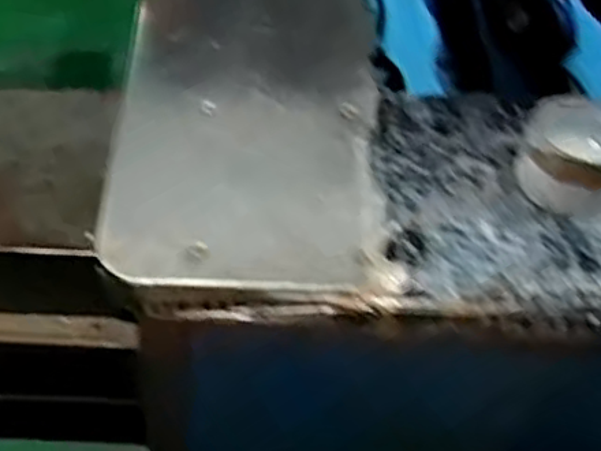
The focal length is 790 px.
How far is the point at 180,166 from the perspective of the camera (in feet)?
2.027

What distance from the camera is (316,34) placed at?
723 millimetres

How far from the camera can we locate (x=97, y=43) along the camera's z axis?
1.446 meters

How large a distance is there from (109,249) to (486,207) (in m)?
0.278

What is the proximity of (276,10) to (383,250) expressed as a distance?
0.980 feet

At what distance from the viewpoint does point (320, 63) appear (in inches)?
27.61

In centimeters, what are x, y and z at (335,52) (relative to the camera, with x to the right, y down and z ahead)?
(3.0, -15.6, 70.6)

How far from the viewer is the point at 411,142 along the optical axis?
64.0cm

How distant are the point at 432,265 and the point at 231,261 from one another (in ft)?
0.461

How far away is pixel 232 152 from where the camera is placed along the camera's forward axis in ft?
2.084

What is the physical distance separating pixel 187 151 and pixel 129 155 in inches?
1.87

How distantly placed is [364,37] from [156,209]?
25.9 centimetres

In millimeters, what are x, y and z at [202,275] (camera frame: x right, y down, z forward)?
(-70, 35, 564)

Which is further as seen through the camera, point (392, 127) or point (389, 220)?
point (392, 127)

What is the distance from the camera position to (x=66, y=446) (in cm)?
101.5

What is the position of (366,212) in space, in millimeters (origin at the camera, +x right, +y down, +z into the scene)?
(48, -11, 597)

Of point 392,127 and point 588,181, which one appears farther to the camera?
point 392,127

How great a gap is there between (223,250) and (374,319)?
0.386ft

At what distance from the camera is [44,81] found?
1.407 meters

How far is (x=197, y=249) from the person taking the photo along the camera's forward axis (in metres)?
0.575
